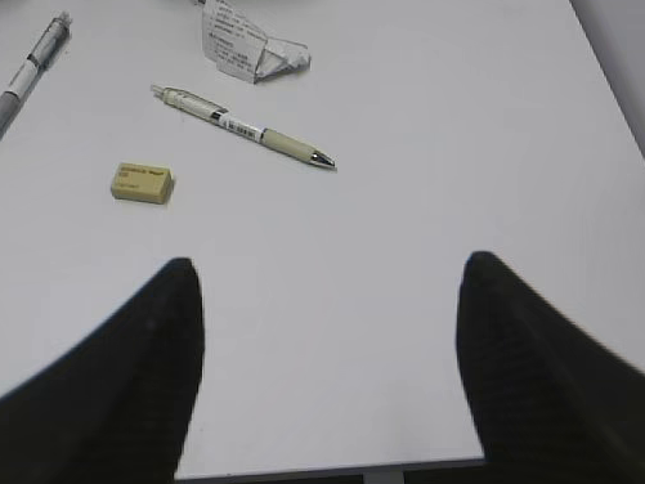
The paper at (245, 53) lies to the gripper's left.
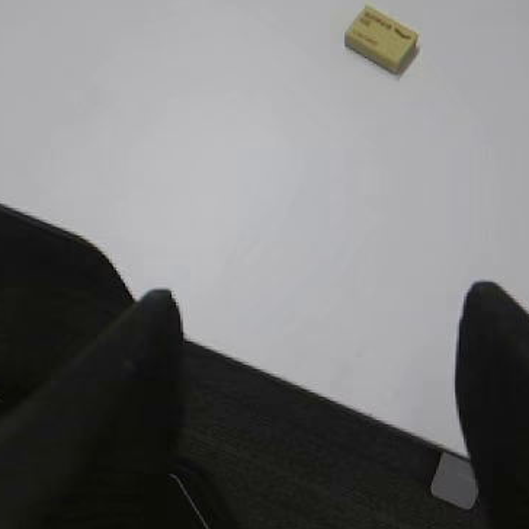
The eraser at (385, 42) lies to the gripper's right.
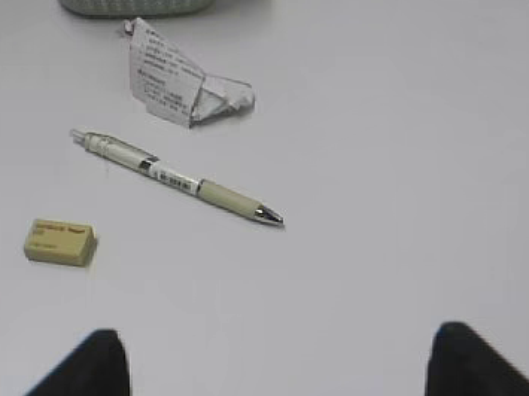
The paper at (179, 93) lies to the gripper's left.
